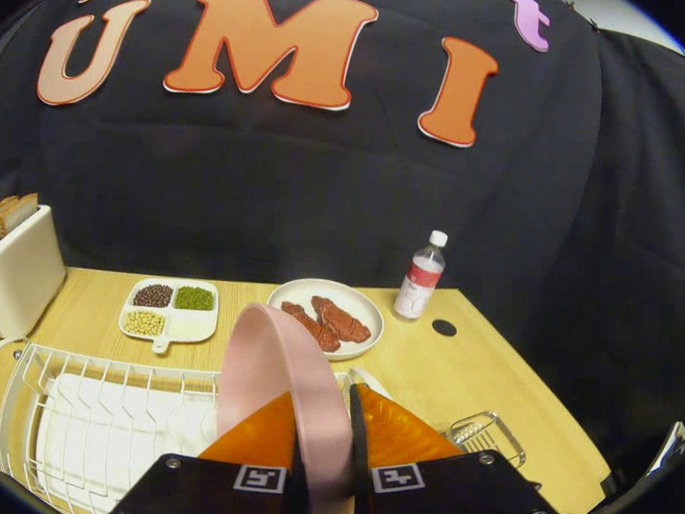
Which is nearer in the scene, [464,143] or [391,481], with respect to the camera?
[391,481]

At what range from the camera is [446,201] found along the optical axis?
25.40 inches

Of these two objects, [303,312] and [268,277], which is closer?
[303,312]

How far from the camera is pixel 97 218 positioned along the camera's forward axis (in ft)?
1.494

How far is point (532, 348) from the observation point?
0.814m

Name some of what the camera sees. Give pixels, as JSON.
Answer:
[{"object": "small wire basket", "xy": [486, 434]}, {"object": "water bottle", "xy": [421, 278]}, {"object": "pink plate", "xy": [282, 382]}, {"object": "white wire dish rack", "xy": [96, 419]}]

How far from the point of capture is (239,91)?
1.406ft

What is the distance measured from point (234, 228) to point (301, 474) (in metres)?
0.540

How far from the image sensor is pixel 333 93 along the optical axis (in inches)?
18.55

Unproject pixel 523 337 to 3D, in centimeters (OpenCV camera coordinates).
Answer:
(61.1, 30.3, 85.0)

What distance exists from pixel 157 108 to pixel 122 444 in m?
0.569

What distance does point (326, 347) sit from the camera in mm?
400

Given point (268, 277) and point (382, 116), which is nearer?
point (382, 116)

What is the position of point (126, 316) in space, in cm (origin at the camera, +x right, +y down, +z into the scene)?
(-30.4, 9.5, 34.0)

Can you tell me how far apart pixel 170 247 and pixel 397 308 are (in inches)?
17.97

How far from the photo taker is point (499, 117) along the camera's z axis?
570 millimetres

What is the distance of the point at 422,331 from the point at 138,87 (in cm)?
72.6

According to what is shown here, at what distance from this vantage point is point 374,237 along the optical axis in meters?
0.641
